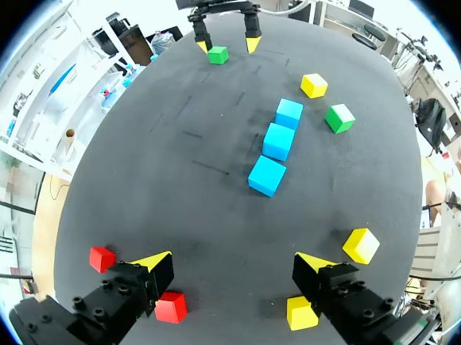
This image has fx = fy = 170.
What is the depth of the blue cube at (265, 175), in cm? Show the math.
Real size ~ 3.0 cm
Endpoints: (253, 169), (279, 182)
Size in the image = sqrt((279 - 253)**2 + (182 - 169)**2) = 29 px
Distance from the camera = focal length * real size / size in the image = 170 * 3.0 / 29 = 17.6 cm
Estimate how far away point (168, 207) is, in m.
0.201
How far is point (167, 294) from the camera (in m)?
0.166
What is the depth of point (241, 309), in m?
0.162
